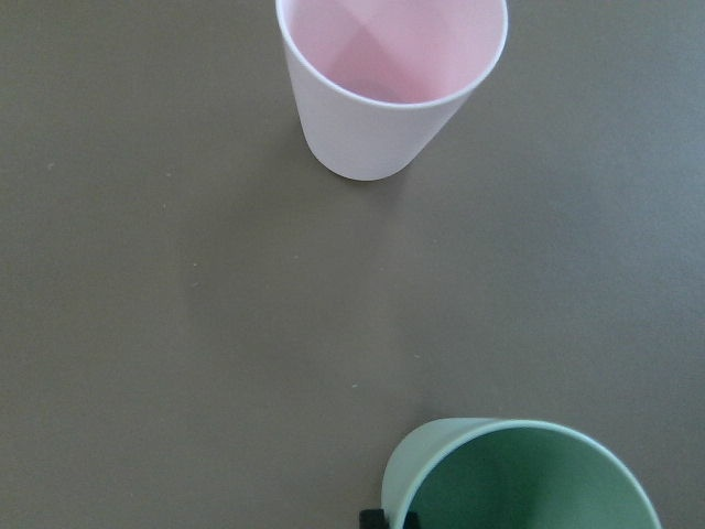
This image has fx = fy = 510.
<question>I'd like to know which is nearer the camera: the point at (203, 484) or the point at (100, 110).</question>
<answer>point at (203, 484)</answer>
